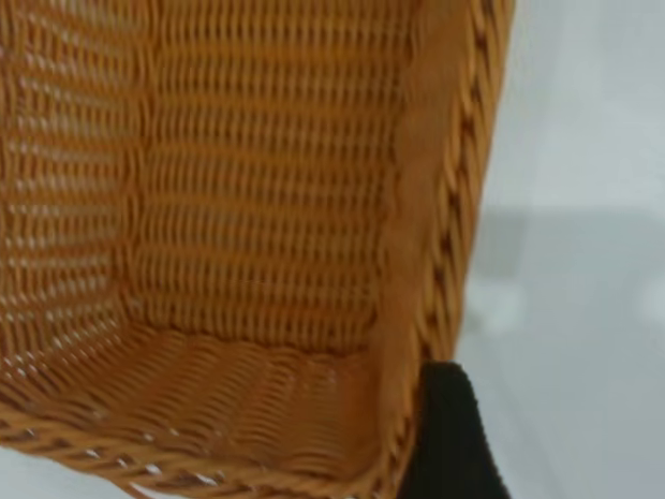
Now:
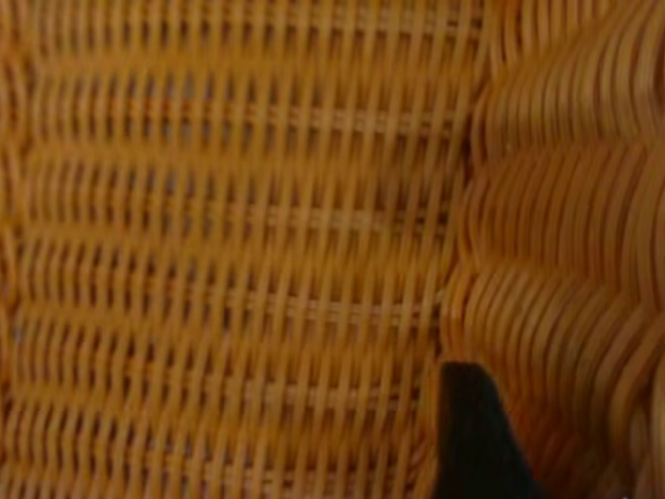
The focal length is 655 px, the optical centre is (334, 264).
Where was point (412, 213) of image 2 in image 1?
[381, 80]
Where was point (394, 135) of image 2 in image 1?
[371, 36]
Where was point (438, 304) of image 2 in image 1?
[394, 134]
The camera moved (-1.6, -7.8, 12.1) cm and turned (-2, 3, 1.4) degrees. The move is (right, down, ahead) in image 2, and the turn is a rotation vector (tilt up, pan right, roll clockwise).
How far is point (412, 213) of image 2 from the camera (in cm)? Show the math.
In image 1: (381, 80)
Lens distortion: small
Corrected for the turn = (381, 80) rotated by (2, -3, -1.4) degrees = (342, 55)
Parallax in y = 55 - 213 = -158 px
Pixels from centre = 55 - 264 = -209 px
Depth = (focal length * move down - pixels from centre * move ahead) / parallax = (655 * (-7.8) - (-209) * 12.1) / (-158) = (-5109 - (-2528.9)) / (-158) = -2580.1 / (-158) = 16.3 cm
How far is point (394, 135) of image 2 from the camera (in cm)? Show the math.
In image 1: (371, 36)
Lens distortion: small
Corrected for the turn = (371, 36) rotated by (2, -3, -1.4) degrees = (331, 10)
Parallax in y = 10 - 135 = -125 px
Pixels from centre = 10 - 264 = -254 px
Depth = (focal length * move down - pixels from centre * move ahead) / parallax = (655 * (-7.8) - (-254) * 12.1) / (-125) = (-5109 - (-3073.4)) / (-125) = -2035.6 / (-125) = 16.3 cm
